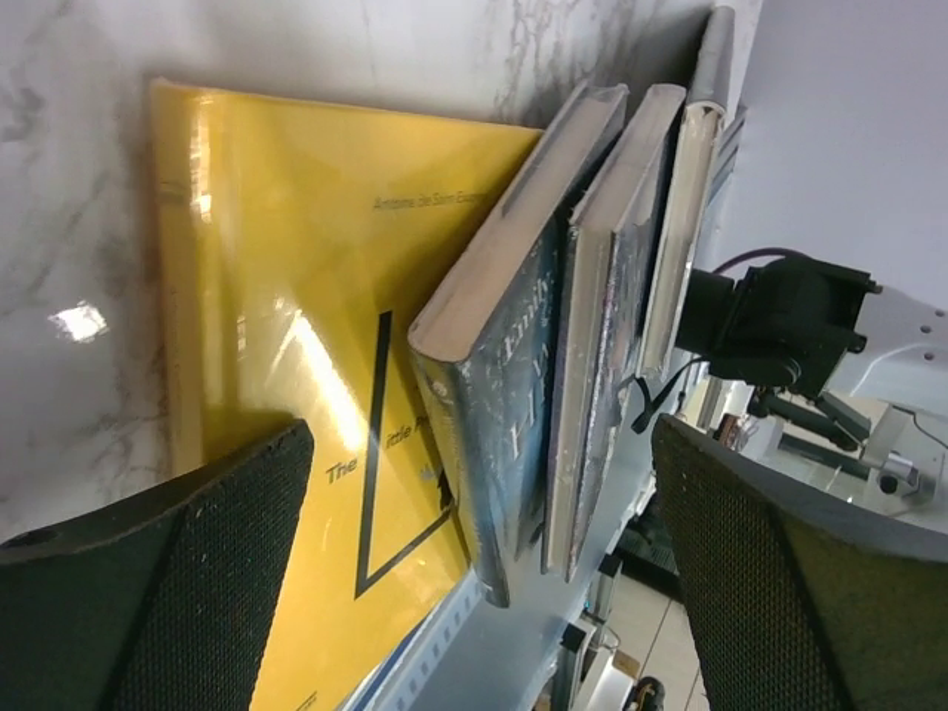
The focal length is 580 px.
Query: The yellow book @ [314, 221] and the dark blue book @ [482, 339], which one is more close to the robot fingers?
A: the yellow book
B: the dark blue book
Result: B
